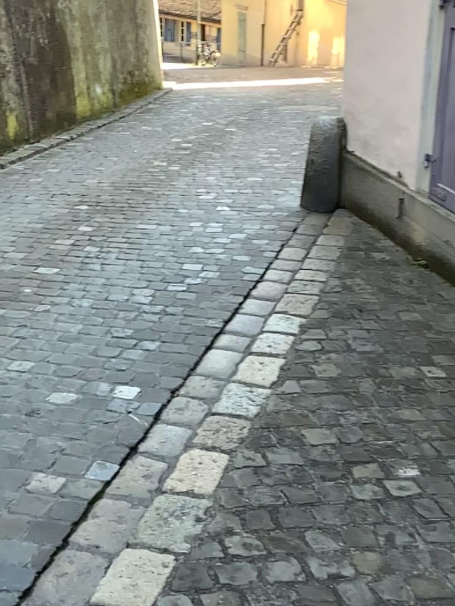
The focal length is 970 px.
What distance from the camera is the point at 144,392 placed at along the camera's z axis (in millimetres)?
3289

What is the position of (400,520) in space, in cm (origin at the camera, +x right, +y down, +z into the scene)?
(45, 56, 259)

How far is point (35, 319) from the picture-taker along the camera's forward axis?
3.94 metres

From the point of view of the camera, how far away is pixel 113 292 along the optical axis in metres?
4.29

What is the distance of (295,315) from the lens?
3.97m

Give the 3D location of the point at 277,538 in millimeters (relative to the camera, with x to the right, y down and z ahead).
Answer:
(123, 577, 2455)

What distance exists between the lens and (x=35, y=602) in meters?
2.25

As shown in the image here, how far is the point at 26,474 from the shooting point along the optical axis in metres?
2.77

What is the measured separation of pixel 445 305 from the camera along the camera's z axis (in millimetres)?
4160

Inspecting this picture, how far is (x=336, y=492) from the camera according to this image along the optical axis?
8.80ft

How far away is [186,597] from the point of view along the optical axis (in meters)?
2.22
